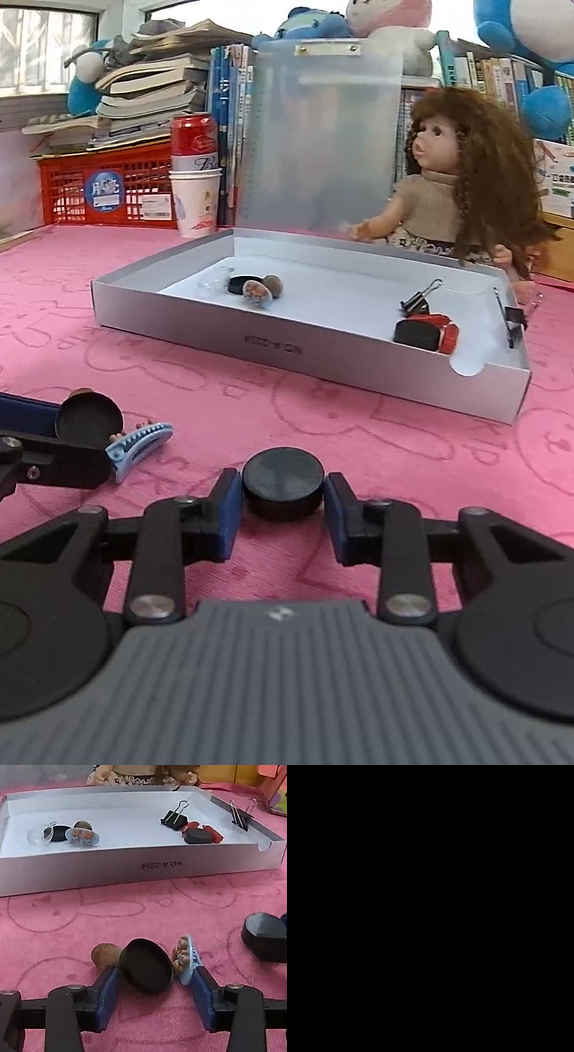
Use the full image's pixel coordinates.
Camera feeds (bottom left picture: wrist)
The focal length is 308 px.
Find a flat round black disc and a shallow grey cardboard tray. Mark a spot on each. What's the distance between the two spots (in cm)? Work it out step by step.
Flat round black disc: at (147, 971), depth ≈ 16.5 cm
Shallow grey cardboard tray: at (134, 870), depth ≈ 26.3 cm
Gap across the image ≈ 6.6 cm
Depth gap = 26.3 - 16.5 = 9.8 cm
Total distance = sqrt(gap across the image^2 + depth gap^2) = sqrt(6.6^2 + 9.8^2) = 11.8 cm
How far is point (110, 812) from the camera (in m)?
0.429
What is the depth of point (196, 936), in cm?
22.1
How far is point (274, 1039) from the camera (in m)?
0.148
